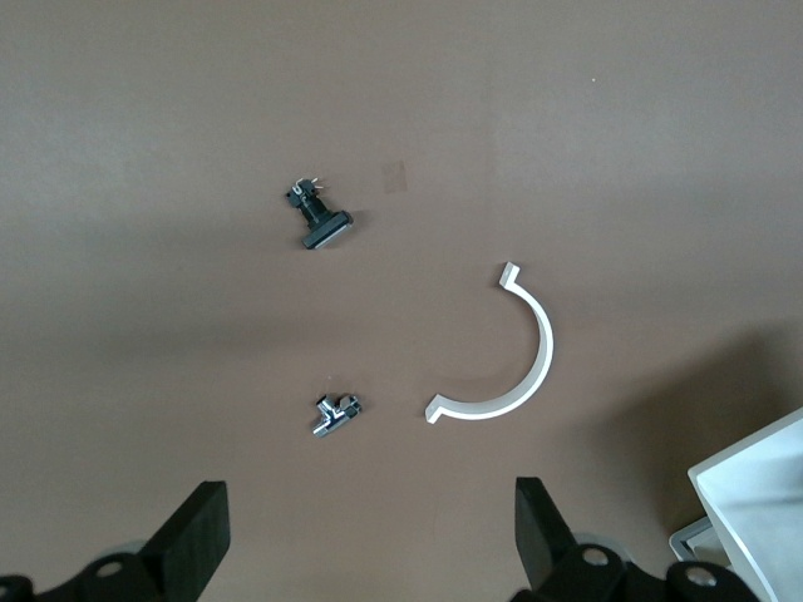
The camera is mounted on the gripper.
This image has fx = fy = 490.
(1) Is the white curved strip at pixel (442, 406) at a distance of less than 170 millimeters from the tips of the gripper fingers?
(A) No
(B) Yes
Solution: (A)
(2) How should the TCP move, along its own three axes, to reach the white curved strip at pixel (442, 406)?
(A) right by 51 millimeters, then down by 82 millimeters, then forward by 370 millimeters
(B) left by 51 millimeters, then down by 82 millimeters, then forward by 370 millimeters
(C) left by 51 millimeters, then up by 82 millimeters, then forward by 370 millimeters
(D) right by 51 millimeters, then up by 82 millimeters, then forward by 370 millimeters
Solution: (A)
